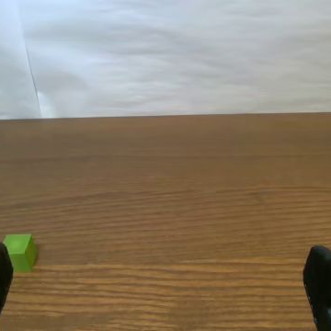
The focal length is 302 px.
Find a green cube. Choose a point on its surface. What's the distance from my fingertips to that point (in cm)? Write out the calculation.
Where the fingertips would meet: pixel (156, 261), depth ≈ 9.9 cm
Green cube: pixel (20, 252), depth ≈ 29.4 cm
Forward = object depth - fingertip depth = 29.4 - 9.9 = 19.5 cm
Right of the fingertips ≈ -13.3 cm
Down from the fingertips ≈ 5.2 cm
Distance = √(forward² + right² + down²) = √(19.5² + (-13.3)² + 5.2²) = 24.2 cm
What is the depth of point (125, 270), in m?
0.303
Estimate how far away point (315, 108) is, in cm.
63.8
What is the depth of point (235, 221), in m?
0.361
